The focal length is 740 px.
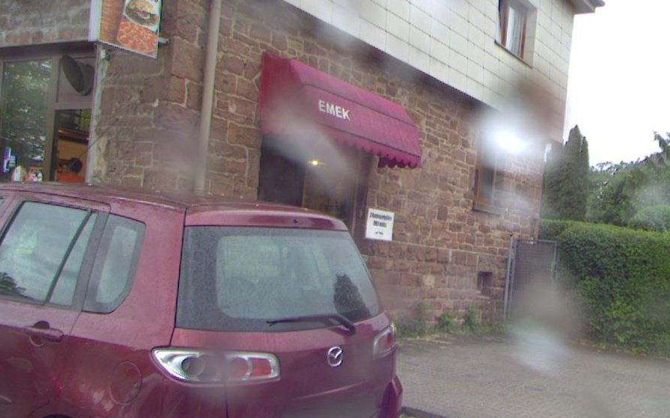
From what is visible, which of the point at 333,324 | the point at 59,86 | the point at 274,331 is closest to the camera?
the point at 274,331

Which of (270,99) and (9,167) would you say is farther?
(9,167)

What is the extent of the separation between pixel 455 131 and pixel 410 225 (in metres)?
1.94

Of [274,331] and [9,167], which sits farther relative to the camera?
[9,167]

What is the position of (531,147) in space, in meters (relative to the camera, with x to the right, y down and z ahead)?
(3.93, -1.19, 14.61)

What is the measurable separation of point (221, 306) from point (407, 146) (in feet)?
23.2

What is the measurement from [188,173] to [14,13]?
334 cm

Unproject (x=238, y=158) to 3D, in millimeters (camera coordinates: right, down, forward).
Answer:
(-1029, -528, 8686)

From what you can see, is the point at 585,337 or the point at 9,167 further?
the point at 585,337

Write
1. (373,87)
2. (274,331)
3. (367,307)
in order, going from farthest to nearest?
(373,87), (367,307), (274,331)

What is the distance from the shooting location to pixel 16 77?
10.8 m

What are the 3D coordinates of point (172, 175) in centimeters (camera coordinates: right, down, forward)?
(-159, -31, 798)

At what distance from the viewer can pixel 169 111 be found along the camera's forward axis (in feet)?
26.2

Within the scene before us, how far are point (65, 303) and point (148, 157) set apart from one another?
4.39 metres

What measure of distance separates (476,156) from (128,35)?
687cm

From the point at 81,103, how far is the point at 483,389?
217 inches

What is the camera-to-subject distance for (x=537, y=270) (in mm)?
13364

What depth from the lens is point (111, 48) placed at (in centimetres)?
790

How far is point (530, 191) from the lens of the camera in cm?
1462

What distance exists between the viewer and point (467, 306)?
12692 mm

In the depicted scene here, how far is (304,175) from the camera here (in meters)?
9.85

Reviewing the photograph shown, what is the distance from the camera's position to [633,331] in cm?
1194

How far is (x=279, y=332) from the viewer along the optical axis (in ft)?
10.5
